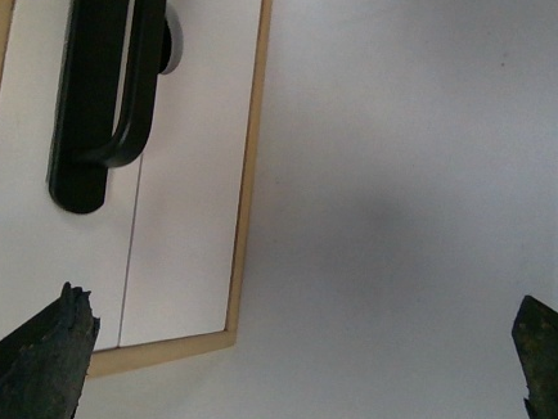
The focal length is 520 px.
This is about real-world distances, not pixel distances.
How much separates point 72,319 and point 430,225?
0.259 m

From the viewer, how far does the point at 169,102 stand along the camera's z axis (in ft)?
0.911

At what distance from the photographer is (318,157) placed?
352 millimetres

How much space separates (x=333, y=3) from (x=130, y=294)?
24.2 cm

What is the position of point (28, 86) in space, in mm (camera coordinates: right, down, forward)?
(-99, -49, 198)

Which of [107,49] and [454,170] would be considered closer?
[107,49]

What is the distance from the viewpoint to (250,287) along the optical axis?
1.187ft

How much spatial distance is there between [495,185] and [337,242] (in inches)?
3.93

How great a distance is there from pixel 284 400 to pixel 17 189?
8.78 inches

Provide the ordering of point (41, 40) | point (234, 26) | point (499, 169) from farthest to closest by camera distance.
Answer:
point (234, 26), point (499, 169), point (41, 40)

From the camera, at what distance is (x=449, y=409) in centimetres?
29.4

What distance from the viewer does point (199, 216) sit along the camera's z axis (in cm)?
31.2

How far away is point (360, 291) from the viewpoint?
32.6cm

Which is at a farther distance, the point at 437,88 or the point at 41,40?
the point at 437,88

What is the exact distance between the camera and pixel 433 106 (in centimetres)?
32.0

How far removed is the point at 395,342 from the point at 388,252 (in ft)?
0.178

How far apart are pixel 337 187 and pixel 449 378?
134mm

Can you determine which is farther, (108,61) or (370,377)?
(370,377)

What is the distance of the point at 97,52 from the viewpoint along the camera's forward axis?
0.213m

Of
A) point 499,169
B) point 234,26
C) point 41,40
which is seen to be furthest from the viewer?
point 234,26

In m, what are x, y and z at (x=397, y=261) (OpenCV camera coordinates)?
(0.072, 0.032, 0.318)

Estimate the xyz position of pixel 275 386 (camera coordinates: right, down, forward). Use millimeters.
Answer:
(-2, 118, 343)

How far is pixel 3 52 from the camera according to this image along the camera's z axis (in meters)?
0.188
